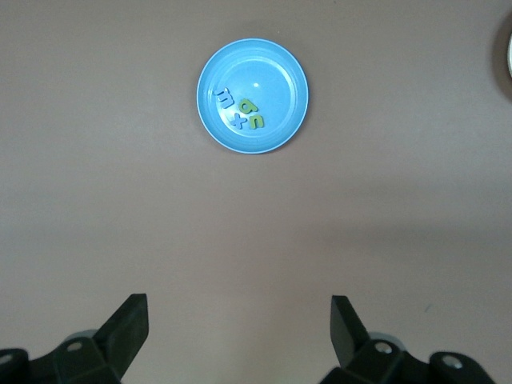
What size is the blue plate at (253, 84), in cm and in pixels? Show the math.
Actual size ≈ 19.9 cm
Edges: (252, 38), (252, 153)
Apparent size = 153 - 38 = 115 px
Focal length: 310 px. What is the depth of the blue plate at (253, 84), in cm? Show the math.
Distance from the camera = focal length * actual size / apparent size = 310 * 19.9 / 115 = 53.6 cm
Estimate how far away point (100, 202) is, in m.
0.619
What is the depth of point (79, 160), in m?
0.610
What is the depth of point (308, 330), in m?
0.629
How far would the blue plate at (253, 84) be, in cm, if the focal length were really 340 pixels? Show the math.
Distance from the camera = focal length * actual size / apparent size = 340 * 19.9 / 115 = 58.8 cm
